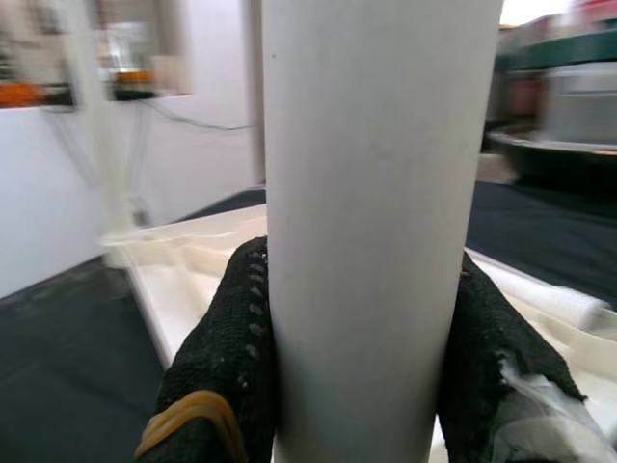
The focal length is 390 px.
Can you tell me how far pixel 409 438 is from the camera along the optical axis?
0.219 ft

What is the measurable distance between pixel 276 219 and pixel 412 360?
0.03 metres

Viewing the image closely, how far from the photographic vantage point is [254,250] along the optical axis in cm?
7.7

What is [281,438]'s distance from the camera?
0.07m

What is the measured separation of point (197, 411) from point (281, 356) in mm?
19

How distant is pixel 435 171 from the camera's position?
0.06 metres

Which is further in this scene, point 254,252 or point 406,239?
point 254,252

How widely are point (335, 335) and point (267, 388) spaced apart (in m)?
0.01

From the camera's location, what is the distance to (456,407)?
64 millimetres

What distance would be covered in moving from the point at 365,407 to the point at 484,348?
0.02 meters

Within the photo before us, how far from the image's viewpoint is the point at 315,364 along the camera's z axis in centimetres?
6.3

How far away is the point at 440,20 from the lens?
5.0 centimetres

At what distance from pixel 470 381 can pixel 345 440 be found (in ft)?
0.08

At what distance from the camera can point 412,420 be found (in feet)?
0.21

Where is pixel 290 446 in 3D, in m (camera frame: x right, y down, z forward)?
(-0.003, 0.039, 0.069)

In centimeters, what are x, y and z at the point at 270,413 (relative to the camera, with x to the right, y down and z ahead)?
(-0.6, 3.1, 6.4)

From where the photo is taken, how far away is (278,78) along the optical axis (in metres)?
0.06

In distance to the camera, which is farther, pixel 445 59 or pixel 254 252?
pixel 254 252

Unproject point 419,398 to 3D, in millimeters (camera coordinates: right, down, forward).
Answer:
(19, 29, 65)
